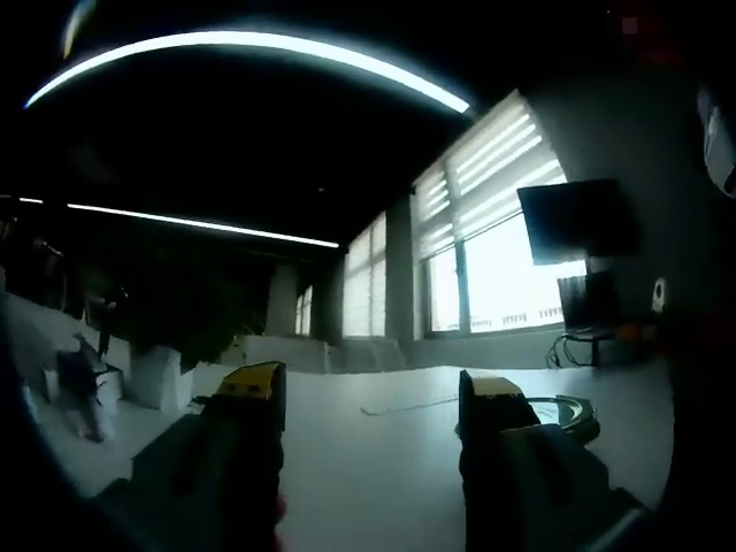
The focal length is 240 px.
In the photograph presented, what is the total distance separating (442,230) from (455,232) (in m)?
0.208

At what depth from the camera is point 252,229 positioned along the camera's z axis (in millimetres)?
3630

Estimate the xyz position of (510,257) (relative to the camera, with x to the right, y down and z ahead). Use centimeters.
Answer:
(96.5, -3.9, 155.8)

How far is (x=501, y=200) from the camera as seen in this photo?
1.635 meters

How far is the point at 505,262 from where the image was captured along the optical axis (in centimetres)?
159.2

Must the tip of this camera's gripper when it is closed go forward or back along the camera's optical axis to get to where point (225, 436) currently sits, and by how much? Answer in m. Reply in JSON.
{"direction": "back", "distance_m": 0.074}

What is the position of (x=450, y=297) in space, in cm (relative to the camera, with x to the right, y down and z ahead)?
(67.5, 31.4, 211.0)

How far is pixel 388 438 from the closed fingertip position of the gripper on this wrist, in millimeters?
326

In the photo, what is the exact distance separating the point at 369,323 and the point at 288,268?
2795 millimetres

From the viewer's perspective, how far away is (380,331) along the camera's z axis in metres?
3.061

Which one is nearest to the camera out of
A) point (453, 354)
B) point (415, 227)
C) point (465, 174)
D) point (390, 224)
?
point (453, 354)

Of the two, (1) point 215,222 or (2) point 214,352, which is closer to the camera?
(2) point 214,352

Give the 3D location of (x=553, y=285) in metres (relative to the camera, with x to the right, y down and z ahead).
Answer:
(1.093, 0.143, 1.197)

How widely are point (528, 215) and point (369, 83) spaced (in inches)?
66.55

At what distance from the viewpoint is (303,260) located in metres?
5.325

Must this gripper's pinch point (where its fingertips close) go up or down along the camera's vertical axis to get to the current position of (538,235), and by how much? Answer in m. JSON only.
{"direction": "up", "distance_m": 0.163}

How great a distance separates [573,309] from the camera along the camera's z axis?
0.749 metres

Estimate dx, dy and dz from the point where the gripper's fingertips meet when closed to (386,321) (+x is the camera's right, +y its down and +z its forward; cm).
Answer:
(14.3, 66.2, 276.3)

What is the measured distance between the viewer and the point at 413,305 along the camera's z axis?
2434 millimetres

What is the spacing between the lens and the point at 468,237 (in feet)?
6.375

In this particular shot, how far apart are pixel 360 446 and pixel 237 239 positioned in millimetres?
4679

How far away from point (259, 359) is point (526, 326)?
62.96 inches

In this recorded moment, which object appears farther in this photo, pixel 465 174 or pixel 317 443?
pixel 465 174

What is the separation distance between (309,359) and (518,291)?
4.540 ft

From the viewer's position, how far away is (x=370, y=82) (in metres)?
1.654

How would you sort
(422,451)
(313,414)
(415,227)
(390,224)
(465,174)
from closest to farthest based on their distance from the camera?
(422,451)
(313,414)
(465,174)
(415,227)
(390,224)

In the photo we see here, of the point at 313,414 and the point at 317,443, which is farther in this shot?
the point at 313,414
